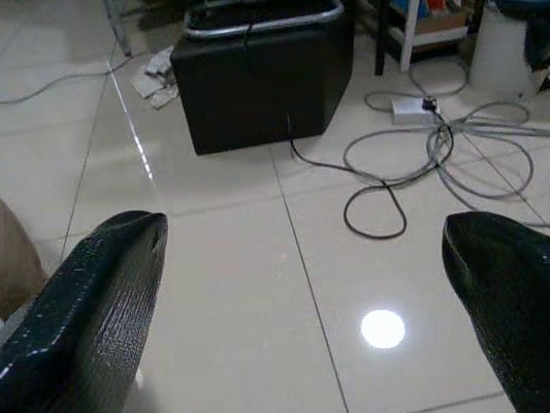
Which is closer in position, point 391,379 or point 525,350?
point 525,350

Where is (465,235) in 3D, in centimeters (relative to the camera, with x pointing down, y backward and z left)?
(0.7, -9.3, -4.2)

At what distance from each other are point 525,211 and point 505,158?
0.175 metres

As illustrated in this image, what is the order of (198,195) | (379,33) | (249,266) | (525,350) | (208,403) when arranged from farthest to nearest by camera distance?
(379,33), (198,195), (249,266), (208,403), (525,350)

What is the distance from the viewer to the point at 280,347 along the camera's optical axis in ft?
2.522

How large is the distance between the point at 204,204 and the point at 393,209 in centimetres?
44.7

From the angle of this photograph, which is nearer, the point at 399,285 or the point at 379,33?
the point at 399,285

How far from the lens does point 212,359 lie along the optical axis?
2.504 feet

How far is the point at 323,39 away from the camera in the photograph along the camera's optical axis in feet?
3.193

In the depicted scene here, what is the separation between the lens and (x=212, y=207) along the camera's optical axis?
40.01 inches

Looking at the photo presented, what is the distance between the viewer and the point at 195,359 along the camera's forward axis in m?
0.765

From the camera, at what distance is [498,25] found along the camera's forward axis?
3.575 feet

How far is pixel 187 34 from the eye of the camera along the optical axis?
0.987 m

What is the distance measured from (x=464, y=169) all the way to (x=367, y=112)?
0.335 m

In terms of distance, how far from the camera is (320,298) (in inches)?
32.61

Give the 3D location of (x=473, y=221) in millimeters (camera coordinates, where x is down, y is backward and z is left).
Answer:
(3, -92, -43)

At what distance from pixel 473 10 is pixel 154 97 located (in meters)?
1.094

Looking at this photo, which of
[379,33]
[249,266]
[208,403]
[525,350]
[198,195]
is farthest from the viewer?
[379,33]

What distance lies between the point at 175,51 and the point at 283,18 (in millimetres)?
264

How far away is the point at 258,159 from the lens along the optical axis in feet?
3.687

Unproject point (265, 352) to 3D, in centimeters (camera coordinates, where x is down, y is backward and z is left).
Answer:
(26.3, -76.5, 1.7)

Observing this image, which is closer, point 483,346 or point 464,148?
point 483,346

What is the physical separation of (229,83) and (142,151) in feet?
1.160
